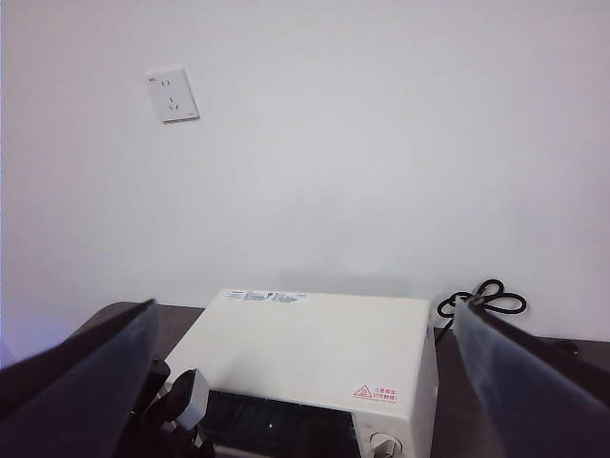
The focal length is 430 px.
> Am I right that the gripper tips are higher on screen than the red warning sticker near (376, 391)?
yes
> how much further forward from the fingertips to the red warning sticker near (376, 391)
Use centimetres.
27.8 centimetres
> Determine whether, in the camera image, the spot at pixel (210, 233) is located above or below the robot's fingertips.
above
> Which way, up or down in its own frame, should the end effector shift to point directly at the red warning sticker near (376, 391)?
down
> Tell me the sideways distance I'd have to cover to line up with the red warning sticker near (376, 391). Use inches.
2.9 inches to the right
